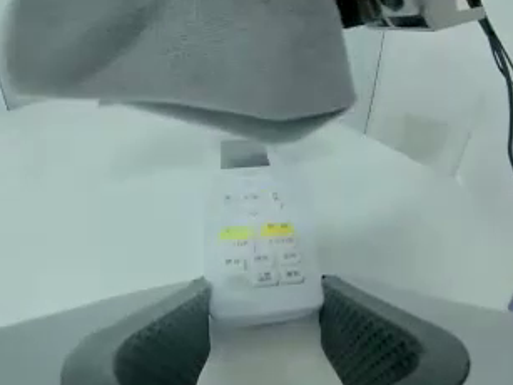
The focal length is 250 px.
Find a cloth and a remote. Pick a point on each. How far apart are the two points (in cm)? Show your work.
Cloth: at (172, 39), depth ~ 10.7 cm
Remote: at (258, 250), depth ~ 10.3 cm
Gap in the image plane ~ 10.3 cm
Depth gap = 10.7 - 10.3 = 0.4 cm
Distance = sqrt(gap in the image plane**2 + depth gap**2) = sqrt(10.3**2 + 0.4**2) = 10.3 cm
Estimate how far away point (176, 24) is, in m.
0.105
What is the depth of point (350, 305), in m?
0.070
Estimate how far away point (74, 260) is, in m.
0.121
